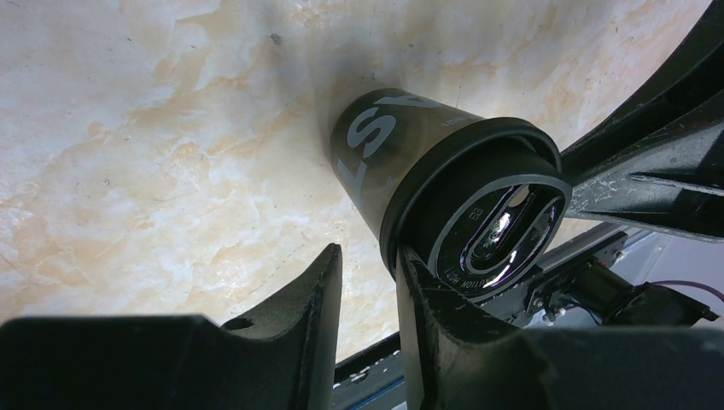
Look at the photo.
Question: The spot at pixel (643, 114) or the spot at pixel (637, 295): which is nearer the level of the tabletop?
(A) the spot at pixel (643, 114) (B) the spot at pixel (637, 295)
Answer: (B) the spot at pixel (637, 295)

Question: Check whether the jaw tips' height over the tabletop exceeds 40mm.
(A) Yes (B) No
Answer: (A) Yes

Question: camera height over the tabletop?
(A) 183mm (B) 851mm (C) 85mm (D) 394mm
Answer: (A) 183mm

